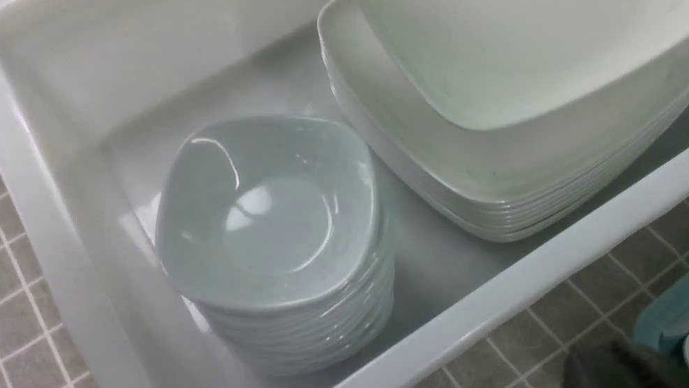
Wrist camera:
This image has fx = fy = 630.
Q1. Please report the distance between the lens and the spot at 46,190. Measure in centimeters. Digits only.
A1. 39.9

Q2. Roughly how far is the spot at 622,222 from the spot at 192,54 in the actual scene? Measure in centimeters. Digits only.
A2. 40.6

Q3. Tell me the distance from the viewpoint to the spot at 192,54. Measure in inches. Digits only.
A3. 23.3

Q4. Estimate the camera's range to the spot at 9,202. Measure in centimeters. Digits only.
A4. 57.4

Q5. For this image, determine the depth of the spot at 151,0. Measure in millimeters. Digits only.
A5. 539

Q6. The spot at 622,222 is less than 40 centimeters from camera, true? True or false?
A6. True

